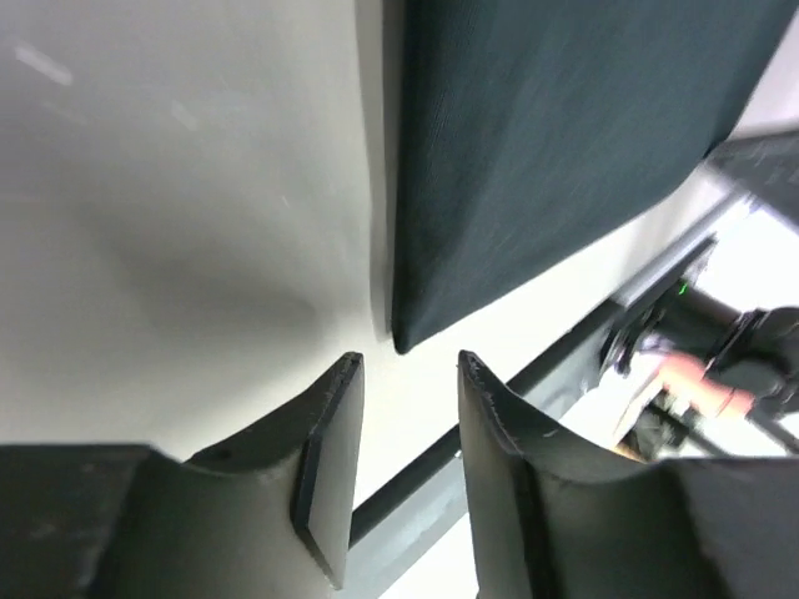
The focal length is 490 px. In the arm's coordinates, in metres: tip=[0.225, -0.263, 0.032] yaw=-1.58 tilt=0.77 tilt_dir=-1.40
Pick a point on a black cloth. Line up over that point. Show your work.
Black cloth: at (556, 115)
Where the gripper would land: (361, 323)
Error right in the picture: about 0.086 m
Error up in the picture: about 0.049 m
Picture right, in the arm's axes = (cos(yaw), sin(yaw)) = (cos(-1.58), sin(-1.58)) = (-0.009, -1.000)
Picture up, in the arm's axes = (-sin(yaw), cos(yaw)) = (1.000, -0.009)
Move = error right * picture right + error up * picture up = 0.086 * (-0.009, -1.000) + 0.049 * (1.000, -0.009) = (0.048, -0.086) m
New position = tip + move = (0.225, -0.263) + (0.048, -0.086) = (0.273, -0.349) m
Distance to move = sqrt(0.048^2 + (-0.086)^2) = 0.098 m
Lined up already (within 0.02 m)? 0.098 >= 0.02, so no
